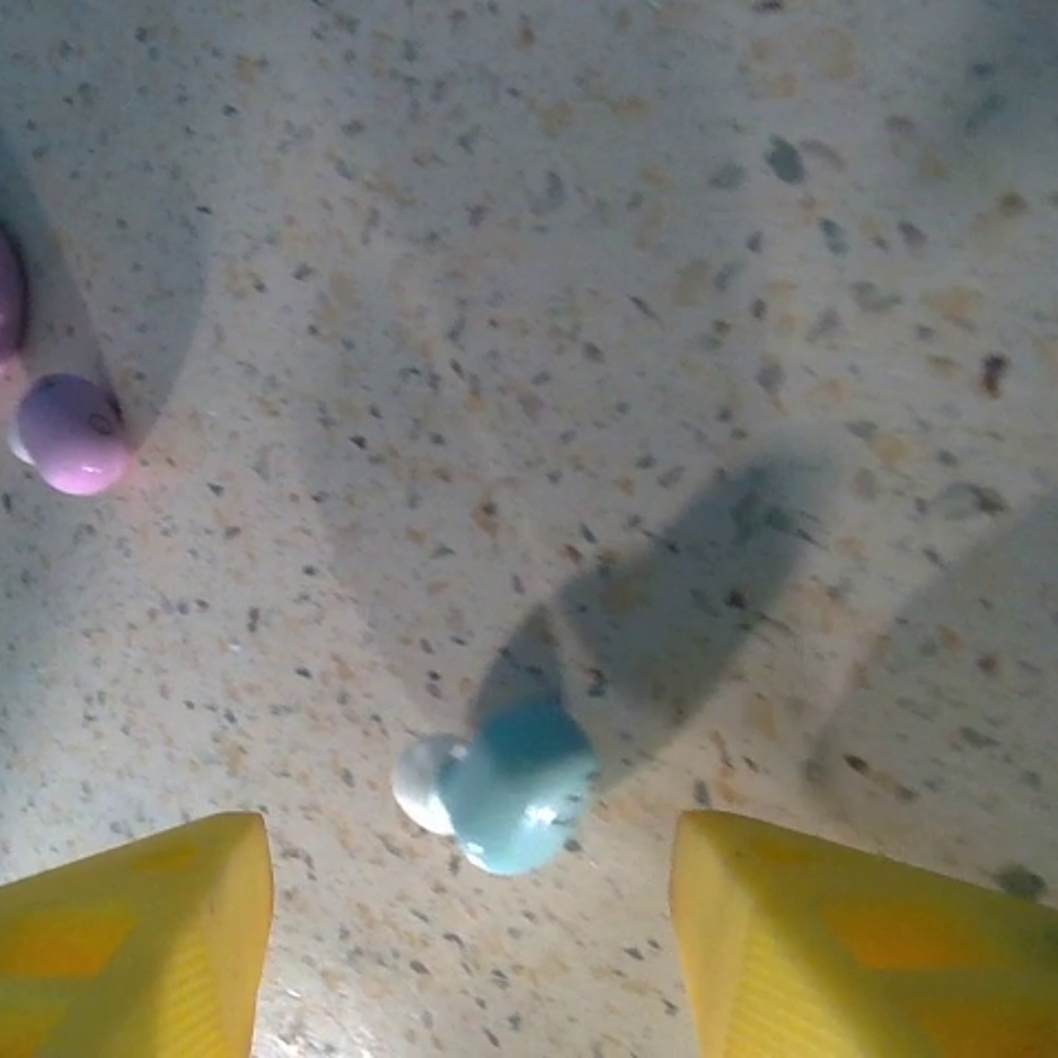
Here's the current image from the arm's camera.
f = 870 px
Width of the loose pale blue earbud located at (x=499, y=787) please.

18mm

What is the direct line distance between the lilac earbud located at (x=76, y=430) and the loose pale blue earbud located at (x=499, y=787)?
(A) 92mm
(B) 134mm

A

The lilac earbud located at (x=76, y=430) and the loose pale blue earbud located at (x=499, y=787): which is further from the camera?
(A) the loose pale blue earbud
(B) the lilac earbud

B

